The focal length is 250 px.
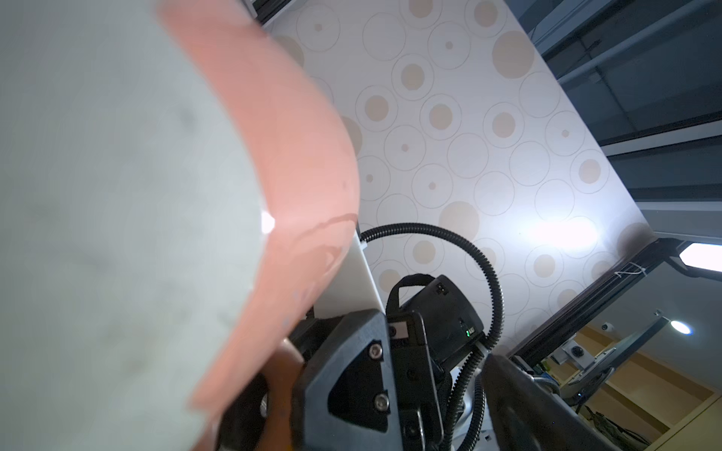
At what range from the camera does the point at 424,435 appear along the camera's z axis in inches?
5.30

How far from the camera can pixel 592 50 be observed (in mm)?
2279

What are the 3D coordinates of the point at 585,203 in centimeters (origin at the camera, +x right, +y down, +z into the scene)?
(58.3, -5.4, 64.5)

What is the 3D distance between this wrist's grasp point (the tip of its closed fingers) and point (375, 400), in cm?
4.1

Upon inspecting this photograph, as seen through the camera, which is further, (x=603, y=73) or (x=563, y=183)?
(x=603, y=73)

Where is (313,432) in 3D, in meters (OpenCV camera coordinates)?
(-0.013, 0.058, 0.076)

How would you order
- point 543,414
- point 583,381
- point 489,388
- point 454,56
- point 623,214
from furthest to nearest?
1. point 623,214
2. point 454,56
3. point 583,381
4. point 489,388
5. point 543,414

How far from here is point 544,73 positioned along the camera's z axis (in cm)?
61.7

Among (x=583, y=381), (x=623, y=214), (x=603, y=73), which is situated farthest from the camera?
(x=603, y=73)

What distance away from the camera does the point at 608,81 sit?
91.25 inches

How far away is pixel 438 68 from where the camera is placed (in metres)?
0.611

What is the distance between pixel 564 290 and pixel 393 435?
76.1 cm

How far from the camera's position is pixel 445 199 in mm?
635

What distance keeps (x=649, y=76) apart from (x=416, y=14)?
2.745 metres

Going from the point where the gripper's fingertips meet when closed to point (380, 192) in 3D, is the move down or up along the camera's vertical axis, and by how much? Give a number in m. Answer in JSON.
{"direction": "up", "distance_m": 0.128}

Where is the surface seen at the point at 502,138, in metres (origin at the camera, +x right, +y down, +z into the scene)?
(0.359, -0.204, 0.627)

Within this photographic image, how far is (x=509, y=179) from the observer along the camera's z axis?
0.635 metres

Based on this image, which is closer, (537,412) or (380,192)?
(537,412)

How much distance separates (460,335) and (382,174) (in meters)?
0.463

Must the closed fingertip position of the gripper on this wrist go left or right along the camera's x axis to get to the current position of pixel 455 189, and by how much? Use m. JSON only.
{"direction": "right", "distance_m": 0.246}

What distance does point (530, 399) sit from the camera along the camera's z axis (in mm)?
69

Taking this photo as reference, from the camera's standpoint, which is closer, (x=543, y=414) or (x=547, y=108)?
(x=543, y=414)

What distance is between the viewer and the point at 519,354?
656 millimetres

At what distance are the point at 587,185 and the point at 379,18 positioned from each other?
64.9cm

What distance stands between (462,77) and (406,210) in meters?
0.331

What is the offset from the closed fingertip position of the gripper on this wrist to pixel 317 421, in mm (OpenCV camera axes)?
(-12, 6, -16)

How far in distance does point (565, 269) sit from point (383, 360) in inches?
29.47
